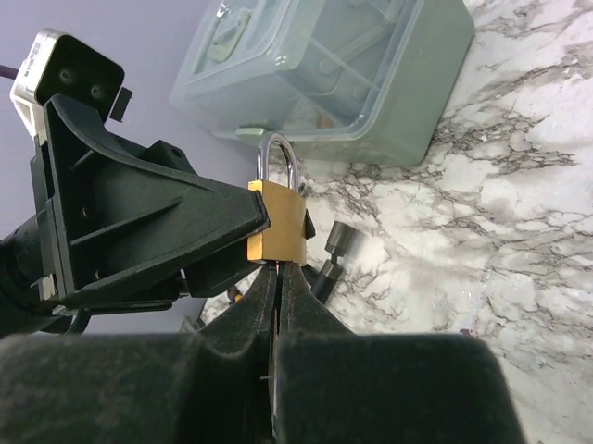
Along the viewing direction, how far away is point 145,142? about 68.1 cm
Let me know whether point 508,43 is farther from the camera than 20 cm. yes
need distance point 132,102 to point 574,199 about 67.2 cm
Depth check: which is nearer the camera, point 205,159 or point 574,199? point 574,199
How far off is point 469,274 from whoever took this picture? about 33.9 cm
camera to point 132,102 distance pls about 65.5 cm
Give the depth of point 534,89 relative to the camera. about 34.7 cm
